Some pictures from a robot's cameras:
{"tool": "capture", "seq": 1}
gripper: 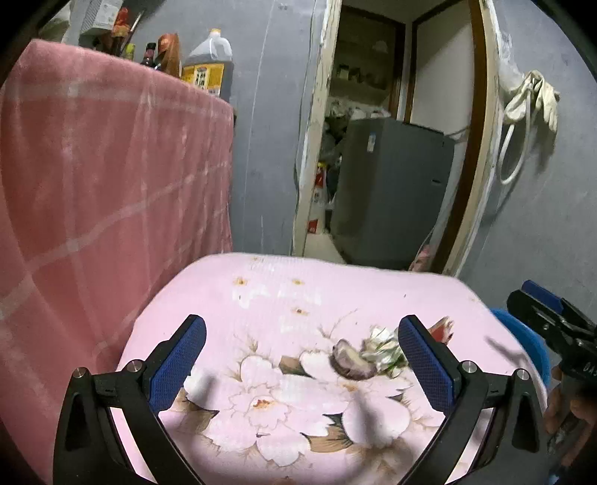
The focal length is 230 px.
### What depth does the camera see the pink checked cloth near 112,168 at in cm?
About 12.9 cm

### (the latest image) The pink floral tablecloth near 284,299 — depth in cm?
About 24.3 cm

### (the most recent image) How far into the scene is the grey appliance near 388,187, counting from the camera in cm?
About 103.9 cm

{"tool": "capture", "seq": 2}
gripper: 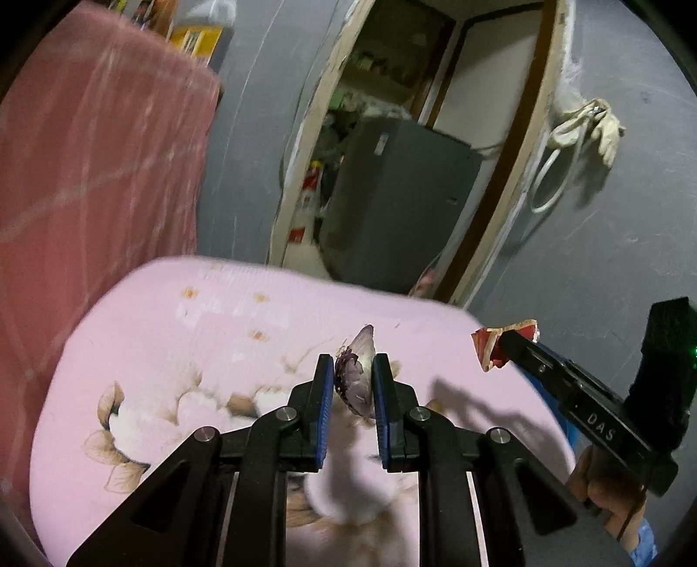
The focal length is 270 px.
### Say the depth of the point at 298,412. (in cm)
About 7.8 cm

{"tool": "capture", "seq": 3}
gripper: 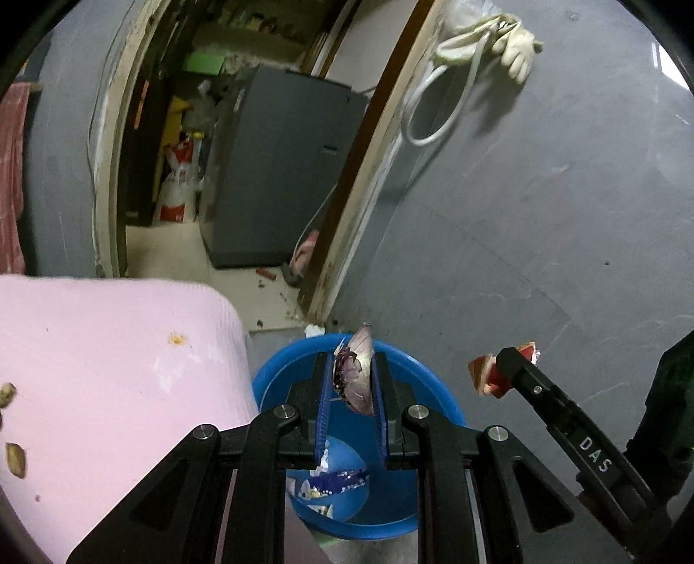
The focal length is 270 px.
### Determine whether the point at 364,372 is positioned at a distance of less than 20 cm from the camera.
Yes

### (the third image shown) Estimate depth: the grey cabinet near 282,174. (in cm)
About 93.6 cm

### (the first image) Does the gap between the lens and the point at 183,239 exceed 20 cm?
Yes

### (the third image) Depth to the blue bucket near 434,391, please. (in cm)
About 34.4 cm

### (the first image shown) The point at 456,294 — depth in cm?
About 29.1 cm

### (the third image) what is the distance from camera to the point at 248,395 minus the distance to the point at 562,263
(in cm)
About -25.3 cm

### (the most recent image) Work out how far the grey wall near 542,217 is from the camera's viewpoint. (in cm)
About 45.1 cm

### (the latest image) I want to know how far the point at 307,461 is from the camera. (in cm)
About 6.3 cm

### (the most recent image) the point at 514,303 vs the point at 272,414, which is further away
The point at 514,303

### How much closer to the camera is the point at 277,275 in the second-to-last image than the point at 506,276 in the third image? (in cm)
24.6 cm

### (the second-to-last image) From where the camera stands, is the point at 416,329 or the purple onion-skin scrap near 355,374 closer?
The purple onion-skin scrap near 355,374

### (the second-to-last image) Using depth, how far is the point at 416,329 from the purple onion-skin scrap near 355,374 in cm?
About 19.9 cm

